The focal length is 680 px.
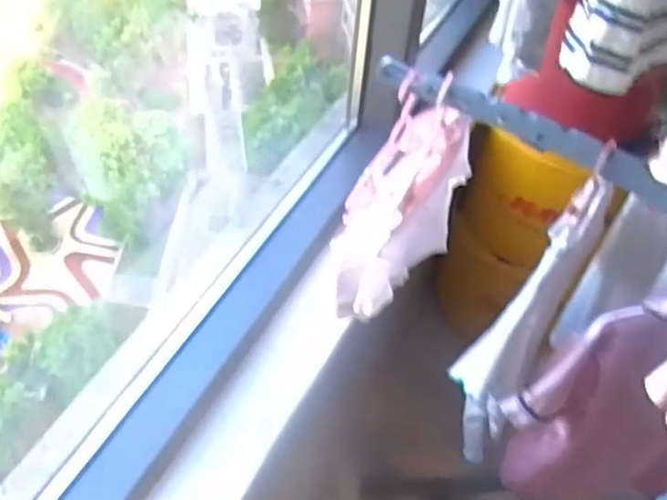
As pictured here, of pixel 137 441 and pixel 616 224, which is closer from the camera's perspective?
pixel 137 441

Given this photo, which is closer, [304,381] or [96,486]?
[96,486]

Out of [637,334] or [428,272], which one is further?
[428,272]

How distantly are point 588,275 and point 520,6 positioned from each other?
55.3 centimetres

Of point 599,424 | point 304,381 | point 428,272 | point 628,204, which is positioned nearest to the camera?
point 599,424

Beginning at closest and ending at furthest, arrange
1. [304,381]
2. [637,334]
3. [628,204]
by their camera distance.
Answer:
[637,334], [628,204], [304,381]

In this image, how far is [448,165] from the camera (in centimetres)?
91.4

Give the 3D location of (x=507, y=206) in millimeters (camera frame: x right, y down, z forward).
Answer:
(373, -93, 1491)

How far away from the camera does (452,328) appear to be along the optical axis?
1.676m

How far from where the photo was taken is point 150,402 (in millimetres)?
864

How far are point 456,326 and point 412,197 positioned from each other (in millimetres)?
887

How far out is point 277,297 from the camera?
1003mm

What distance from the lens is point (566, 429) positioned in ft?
2.986

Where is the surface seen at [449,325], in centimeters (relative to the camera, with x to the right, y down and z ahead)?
(28.0, 18.2, 167.8)

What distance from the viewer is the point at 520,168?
1.430 metres

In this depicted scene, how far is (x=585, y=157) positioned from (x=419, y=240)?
0.247 meters

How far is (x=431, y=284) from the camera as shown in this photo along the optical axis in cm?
171.0

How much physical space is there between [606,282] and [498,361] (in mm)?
363

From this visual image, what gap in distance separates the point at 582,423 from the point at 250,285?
0.478m

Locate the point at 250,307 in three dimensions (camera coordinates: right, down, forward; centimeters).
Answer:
(-11.9, 8.3, 97.7)

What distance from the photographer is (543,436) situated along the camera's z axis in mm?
957

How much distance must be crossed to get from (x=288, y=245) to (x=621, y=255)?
1.621ft

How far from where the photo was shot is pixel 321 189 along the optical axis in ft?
3.686
